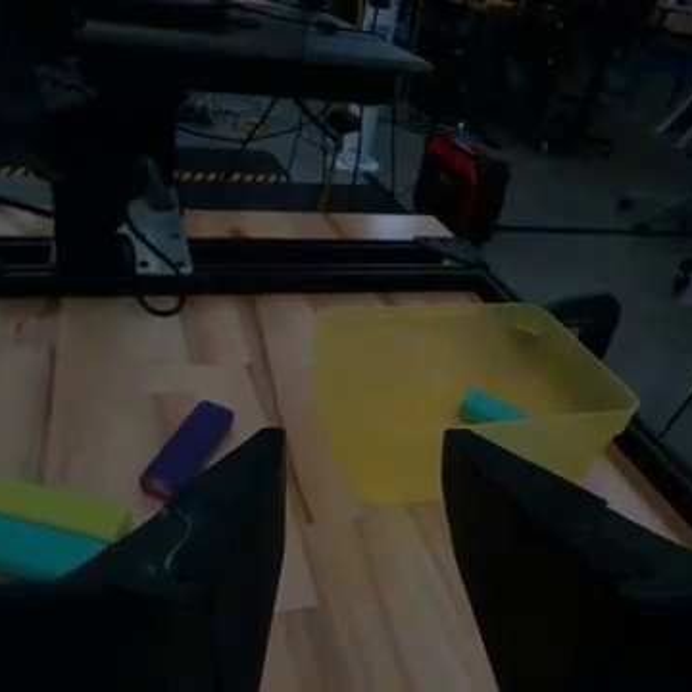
Which of the two, the purple block located at (175, 468) or the yellow tray located at (406, 358), is closer to the fingers of the gripper?

the purple block

Would the gripper have to move left or right to meet the yellow-green block located at (56, 508)?

left

How far ahead of the fingertips, along the approach axis, is the yellow-green block located at (56, 508)?

around 6.9 inches

